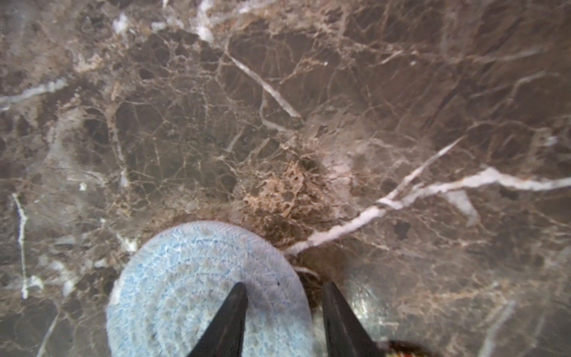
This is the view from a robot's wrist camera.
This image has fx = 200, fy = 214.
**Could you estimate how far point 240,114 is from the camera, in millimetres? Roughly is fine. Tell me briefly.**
From the lens, point 240,114 is about 100mm away.

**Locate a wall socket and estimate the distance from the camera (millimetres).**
I can't tell, because I don't see any wall socket.

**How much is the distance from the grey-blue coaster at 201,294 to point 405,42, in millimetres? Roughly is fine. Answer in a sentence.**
Going straight from the grey-blue coaster at 201,294 to point 405,42 covers 148mm.

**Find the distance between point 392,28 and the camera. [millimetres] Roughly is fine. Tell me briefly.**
The distance between the lens and point 392,28 is 93mm.

